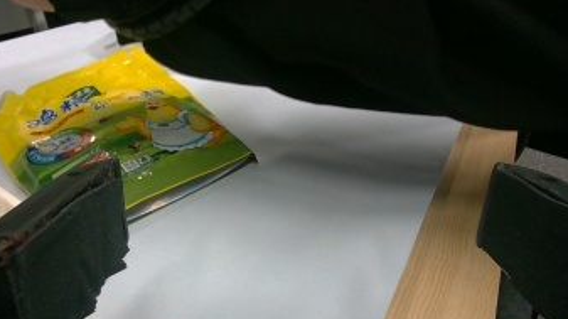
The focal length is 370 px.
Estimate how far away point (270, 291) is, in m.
0.184
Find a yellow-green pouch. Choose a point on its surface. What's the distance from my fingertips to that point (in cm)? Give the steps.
Where the fingertips would meet: pixel (299, 186), depth ≈ 11.4 cm
Yellow-green pouch: pixel (113, 132), depth ≈ 25.0 cm
Ahead = object depth - fingertip depth = 25.0 - 11.4 = 13.6 cm
Right of the fingertips ≈ -11.5 cm
Down from the fingertips ≈ -2.8 cm
Straight-line distance = sqrt(ahead^2 + right^2 + down^2) = sqrt(13.6^2 + (-11.5)^2 + (-2.8)^2) = 18.0 cm
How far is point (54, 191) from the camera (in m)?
0.071
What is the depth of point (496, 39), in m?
0.157
